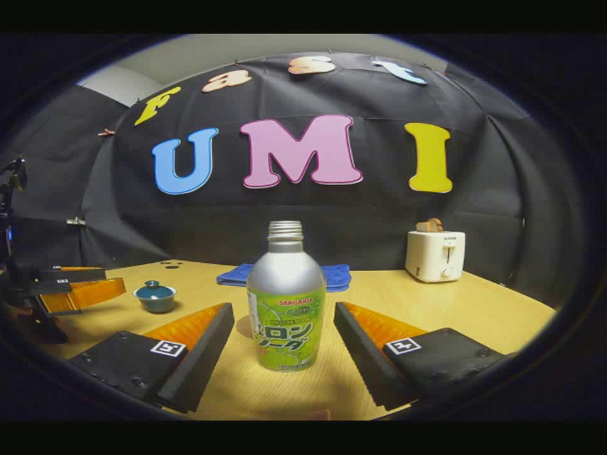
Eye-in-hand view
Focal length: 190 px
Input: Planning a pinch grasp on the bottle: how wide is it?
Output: ~0.067 m.
